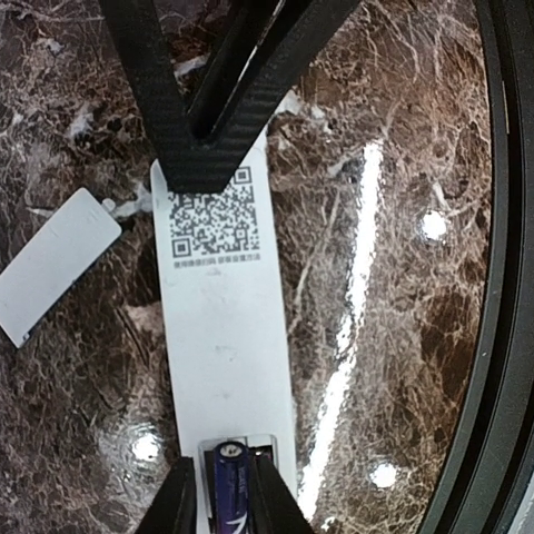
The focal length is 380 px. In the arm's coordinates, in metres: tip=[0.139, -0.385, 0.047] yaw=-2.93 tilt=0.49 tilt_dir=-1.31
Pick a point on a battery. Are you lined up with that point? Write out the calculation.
Battery: pixel (231, 461)
Spot straight below the gripper: (224, 450)
Offset right in the picture ≈ 0.002 m
Offset up in the picture ≈ 0.000 m
Picture right, in the arm's axes = (cos(yaw), sin(yaw)) = (cos(-2.93), sin(-2.93)) = (-0.978, -0.210)
Picture up, in the arm's axes = (-sin(yaw), cos(yaw)) = (0.210, -0.978)
Move = offset right × picture right + offset up × picture up = 0.002 × (-0.978, -0.210) + 0.000 × (0.210, -0.978) = (-0.002, 0.000) m
Target = tip + move = (0.139, -0.385) + (-0.002, 0.000) = (0.137, -0.385) m
Length of the move = √((-0.002)² + 0.000²) = 0.002 m
Lined up (within 0.02 m)? 0.002 < 0.02, so yes
